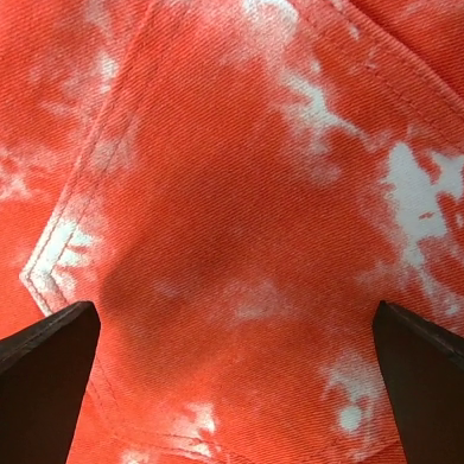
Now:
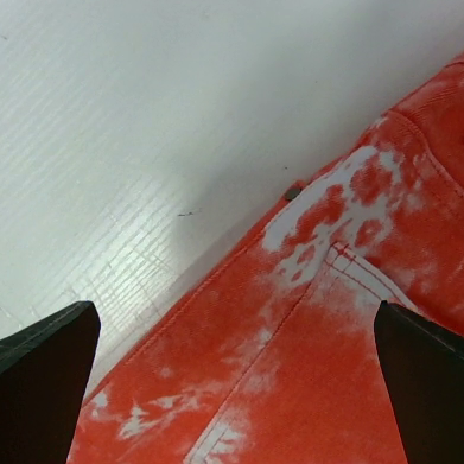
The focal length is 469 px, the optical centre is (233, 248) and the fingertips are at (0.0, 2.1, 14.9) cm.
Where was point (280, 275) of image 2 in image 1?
out of view
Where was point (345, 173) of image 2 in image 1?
out of view
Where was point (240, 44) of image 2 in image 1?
out of view
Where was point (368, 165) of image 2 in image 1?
out of view
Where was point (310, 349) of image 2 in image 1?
[182, 95]
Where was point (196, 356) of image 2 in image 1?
out of view
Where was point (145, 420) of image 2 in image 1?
out of view
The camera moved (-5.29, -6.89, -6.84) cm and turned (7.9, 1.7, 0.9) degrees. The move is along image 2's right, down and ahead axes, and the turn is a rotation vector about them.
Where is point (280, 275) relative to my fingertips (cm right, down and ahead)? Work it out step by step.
Match in image 1: out of view, so can't triangulate
Depth by eye ≈ 19.1 cm
Right of the camera = (x − centre x) × depth ÷ focal length = (280 − 233) × 19.1 ÷ 469 = 1.9 cm
Down from the camera = (y − centre y) × depth ÷ focal length = (275 − 248) × 19.1 ÷ 469 = 1.1 cm
From the fingertips = (right, down, depth) − fingertips = (1.9, 1.1, 19.1) − (0.0, 2.1, 14.9) = (1.9, -1.0, 4.2) cm
Between the fingers? no
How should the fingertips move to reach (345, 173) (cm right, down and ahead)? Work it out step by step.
Match in image 1: out of view, so can't triangulate
Depth by eye ≈ 17.6 cm
Right of the camera = (x − centre x) × depth ÷ focal length = (345 − 233) × 17.6 ÷ 469 = 4.2 cm
Down from the camera = (y − centre y) × depth ÷ focal length = (173 − 248) × 17.6 ÷ 469 = -2.8 cm
From the fingertips = (right, down, depth) − fingertips = (4.2, -2.8, 17.6) − (0.0, 2.1, 14.9) = (4.2, -4.9, 2.7) cm
Between the fingers? no
